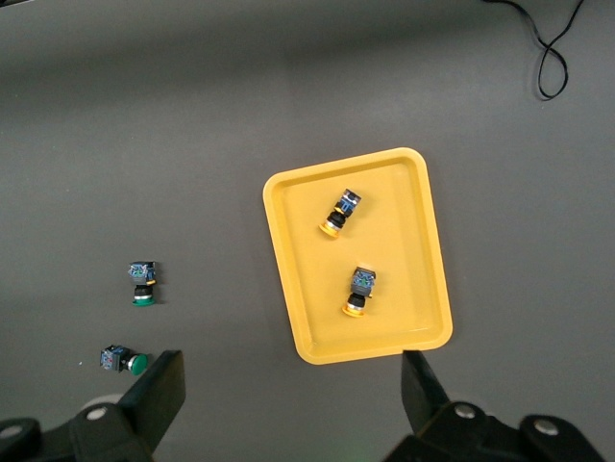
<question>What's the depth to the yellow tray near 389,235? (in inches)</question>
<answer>24.6 in</answer>
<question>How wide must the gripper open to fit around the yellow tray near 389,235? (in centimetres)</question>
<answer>26.3 cm</answer>
